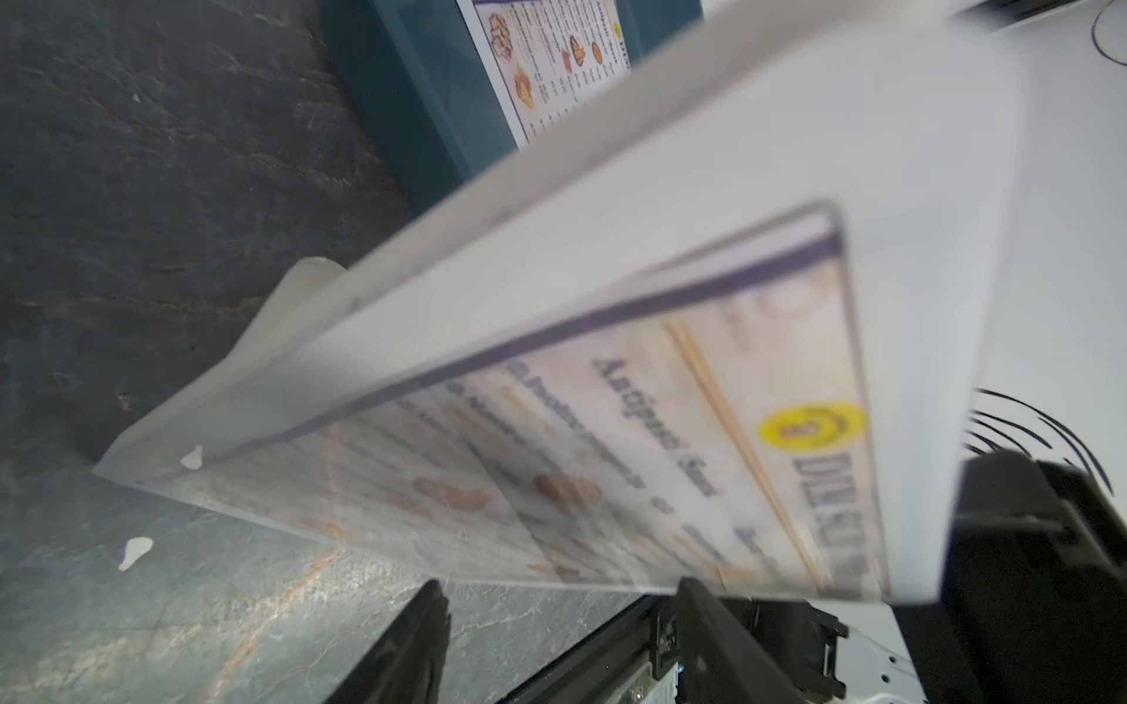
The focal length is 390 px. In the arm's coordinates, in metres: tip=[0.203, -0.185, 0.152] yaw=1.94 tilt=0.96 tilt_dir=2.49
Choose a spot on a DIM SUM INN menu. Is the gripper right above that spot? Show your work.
DIM SUM INN menu: at (549, 45)
Spot straight below the gripper: (325, 466)
Error right in the image ≈ 0.162 m
Error up in the image ≈ 0.268 m
Image right, in the arm's axes = (cos(yaw), sin(yaw)) = (cos(1.94), sin(1.94)) = (-0.361, 0.933)
Image up, in the arm's axes = (-sin(yaw), cos(yaw)) = (-0.933, -0.361)
Move = error right × image right + error up × image up = 0.162 × (-0.361, 0.933) + 0.268 × (-0.933, -0.361) = (-0.309, 0.054) m
Target = tip + move = (0.203, -0.185) + (-0.309, 0.054) = (-0.106, -0.131) m
Length of the move = √((-0.309)² + 0.054²) = 0.314 m
Lined up (within 0.02 m)? 0.314 ≥ 0.02, so no
